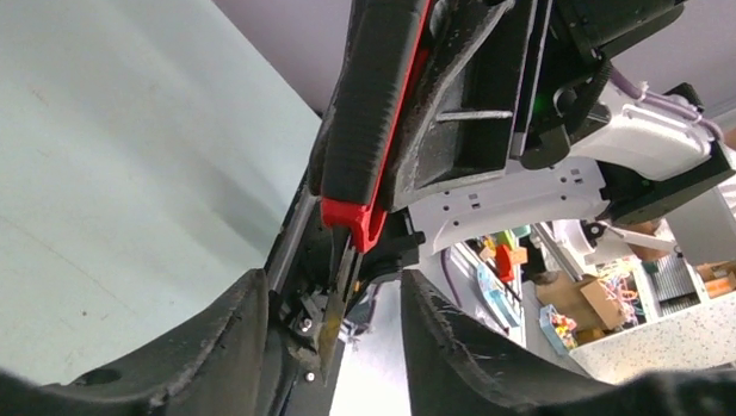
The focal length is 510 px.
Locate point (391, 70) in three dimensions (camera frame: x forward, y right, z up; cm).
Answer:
(13.8, 0.6, 3.6)

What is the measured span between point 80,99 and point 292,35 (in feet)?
1.196

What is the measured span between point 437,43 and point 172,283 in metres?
0.381

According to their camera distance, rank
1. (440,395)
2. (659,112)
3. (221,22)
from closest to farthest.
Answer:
(440,395)
(659,112)
(221,22)

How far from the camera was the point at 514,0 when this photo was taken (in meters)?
0.180

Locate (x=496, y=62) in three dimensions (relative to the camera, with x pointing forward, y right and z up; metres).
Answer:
(0.185, 0.046, 0.052)

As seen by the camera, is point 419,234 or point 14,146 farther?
point 419,234

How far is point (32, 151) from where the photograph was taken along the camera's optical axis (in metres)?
0.403

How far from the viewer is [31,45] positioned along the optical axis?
1.447 feet

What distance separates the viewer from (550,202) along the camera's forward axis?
51.0 cm

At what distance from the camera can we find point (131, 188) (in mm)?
465

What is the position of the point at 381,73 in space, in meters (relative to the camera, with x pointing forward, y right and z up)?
(0.137, 0.003, 0.036)

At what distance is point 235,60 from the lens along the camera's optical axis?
26.48 inches

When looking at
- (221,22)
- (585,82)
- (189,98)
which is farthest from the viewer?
(221,22)

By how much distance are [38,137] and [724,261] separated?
113.0 centimetres

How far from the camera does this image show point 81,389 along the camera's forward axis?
0.062 meters

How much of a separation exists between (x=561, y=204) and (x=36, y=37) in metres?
0.516

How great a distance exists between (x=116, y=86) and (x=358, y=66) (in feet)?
1.461

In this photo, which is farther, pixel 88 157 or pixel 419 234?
pixel 419 234

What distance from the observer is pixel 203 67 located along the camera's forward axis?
2.015 ft

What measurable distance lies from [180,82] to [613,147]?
1.467ft

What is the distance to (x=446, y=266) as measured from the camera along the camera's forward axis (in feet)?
2.987

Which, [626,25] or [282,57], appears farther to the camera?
[282,57]
